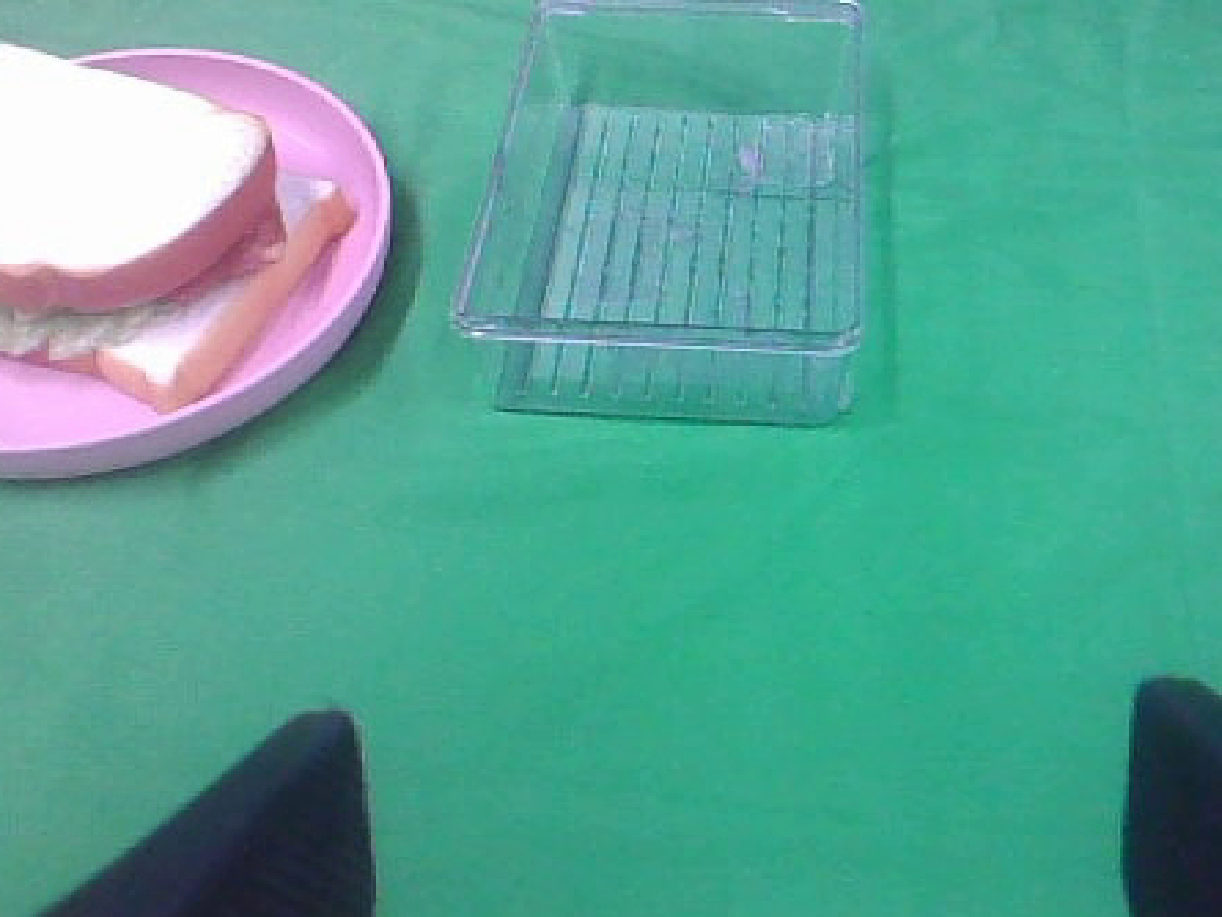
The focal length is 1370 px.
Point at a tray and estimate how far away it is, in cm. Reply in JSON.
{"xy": [671, 204], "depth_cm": 53.8}
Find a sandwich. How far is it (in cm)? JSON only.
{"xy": [89, 204], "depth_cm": 46.2}
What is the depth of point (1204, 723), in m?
0.107
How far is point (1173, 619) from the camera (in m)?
0.416
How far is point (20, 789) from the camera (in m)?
0.380
